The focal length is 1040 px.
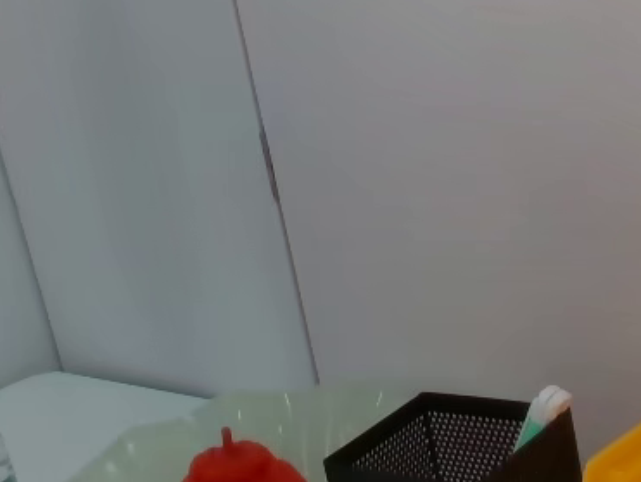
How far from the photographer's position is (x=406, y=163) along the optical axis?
618mm

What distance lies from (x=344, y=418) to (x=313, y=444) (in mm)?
25

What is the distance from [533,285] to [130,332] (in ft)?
1.46

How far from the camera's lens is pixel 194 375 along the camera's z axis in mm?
861

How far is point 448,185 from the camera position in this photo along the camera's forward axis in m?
0.60

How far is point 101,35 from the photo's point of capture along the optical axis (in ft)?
2.66

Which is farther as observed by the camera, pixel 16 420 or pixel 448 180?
pixel 16 420

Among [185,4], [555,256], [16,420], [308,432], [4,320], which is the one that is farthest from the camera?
[4,320]

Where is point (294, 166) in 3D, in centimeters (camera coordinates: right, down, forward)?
(-1.7, -4.9, 69.2)

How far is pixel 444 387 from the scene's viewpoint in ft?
2.14

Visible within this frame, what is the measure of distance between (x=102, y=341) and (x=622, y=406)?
1.763ft

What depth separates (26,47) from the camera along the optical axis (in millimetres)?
899

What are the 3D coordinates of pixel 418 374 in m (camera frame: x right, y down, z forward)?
(0.062, 0.085, 0.665)

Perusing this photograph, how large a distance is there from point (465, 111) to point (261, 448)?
21.2cm

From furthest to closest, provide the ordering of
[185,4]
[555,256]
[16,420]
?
[16,420], [185,4], [555,256]

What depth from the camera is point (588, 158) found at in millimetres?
532

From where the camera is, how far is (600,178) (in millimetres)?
530

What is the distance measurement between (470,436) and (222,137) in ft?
1.17

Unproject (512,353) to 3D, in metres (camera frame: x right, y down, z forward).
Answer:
(0.110, 0.065, 0.604)

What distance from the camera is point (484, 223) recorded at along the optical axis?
591 millimetres

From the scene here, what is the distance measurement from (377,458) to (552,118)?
0.21 meters

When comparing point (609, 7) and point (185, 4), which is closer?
point (609, 7)

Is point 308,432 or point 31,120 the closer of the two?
point 308,432
